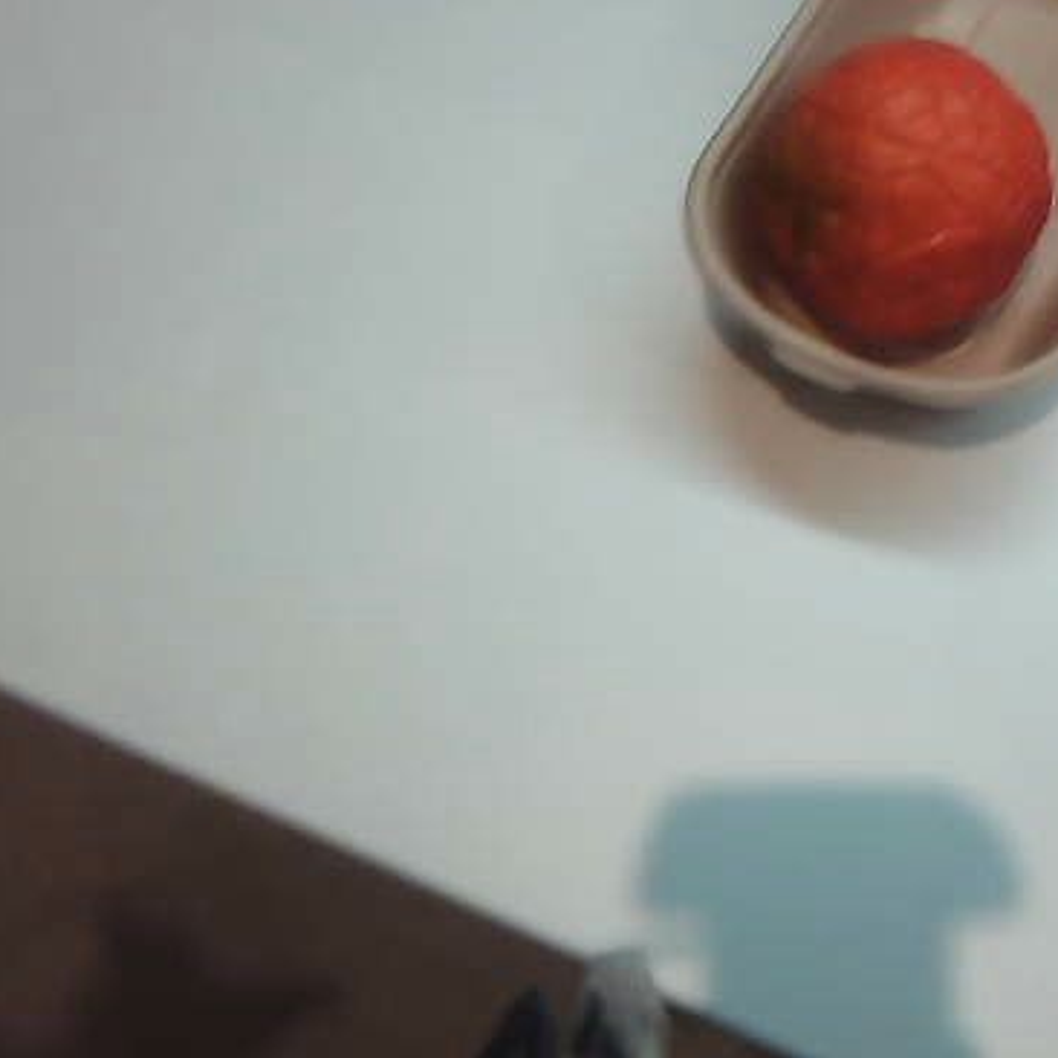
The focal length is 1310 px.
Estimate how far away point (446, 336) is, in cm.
38.5
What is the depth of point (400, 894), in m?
0.337
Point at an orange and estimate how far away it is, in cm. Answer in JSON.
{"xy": [903, 189], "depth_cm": 30.9}
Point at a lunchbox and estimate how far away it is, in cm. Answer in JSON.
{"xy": [735, 189], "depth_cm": 34.5}
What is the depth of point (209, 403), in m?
0.386
